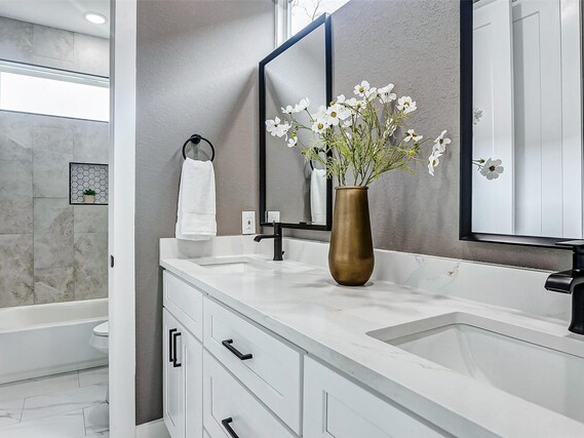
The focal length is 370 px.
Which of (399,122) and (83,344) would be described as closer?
(399,122)

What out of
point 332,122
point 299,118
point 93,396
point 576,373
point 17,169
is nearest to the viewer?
point 576,373

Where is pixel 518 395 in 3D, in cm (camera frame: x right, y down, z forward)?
(45, 35, 74)

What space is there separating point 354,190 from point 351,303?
1.13ft

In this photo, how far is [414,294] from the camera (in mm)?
1026

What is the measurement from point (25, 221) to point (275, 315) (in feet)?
10.1

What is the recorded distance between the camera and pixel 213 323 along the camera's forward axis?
3.59 ft

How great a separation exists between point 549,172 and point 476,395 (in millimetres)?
628

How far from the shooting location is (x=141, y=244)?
1.68 m

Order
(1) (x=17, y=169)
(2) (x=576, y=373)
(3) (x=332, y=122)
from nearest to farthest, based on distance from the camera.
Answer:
(2) (x=576, y=373) → (3) (x=332, y=122) → (1) (x=17, y=169)

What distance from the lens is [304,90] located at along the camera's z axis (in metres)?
1.71

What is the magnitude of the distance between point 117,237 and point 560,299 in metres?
1.58

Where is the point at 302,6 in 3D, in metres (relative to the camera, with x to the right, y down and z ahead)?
(0.05, -1.05, 1.84)

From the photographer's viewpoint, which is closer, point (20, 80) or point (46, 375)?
point (46, 375)

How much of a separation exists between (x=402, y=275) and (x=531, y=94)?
1.92 feet

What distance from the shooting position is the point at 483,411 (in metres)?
0.41

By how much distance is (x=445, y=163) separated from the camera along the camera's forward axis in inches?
42.6

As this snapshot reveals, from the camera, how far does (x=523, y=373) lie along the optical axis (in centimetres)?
75

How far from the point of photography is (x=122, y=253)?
5.35 feet

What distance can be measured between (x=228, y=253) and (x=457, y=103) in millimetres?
1247

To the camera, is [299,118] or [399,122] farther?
[299,118]

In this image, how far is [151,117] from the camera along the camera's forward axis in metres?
1.70

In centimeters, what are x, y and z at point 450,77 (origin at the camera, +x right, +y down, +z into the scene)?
(46, -41, 107)
